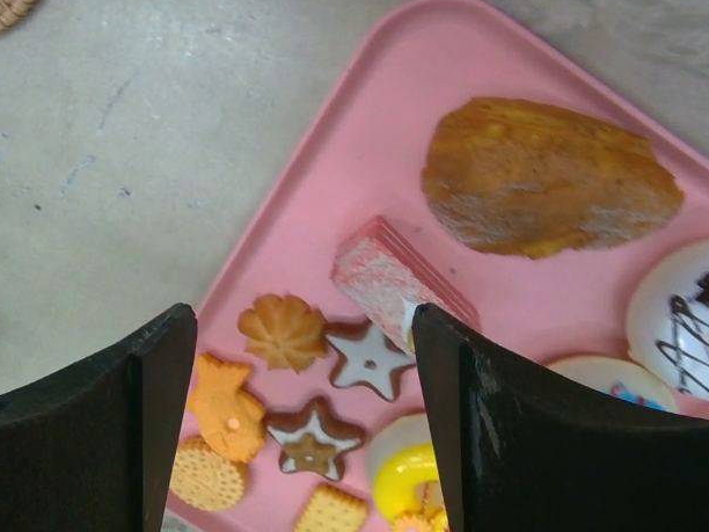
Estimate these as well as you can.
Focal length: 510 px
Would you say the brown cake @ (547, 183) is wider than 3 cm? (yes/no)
yes
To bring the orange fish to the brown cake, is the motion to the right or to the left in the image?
right
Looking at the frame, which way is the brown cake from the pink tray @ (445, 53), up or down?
down
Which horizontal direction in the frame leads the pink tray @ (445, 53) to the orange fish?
left
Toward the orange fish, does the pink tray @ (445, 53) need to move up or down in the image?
down
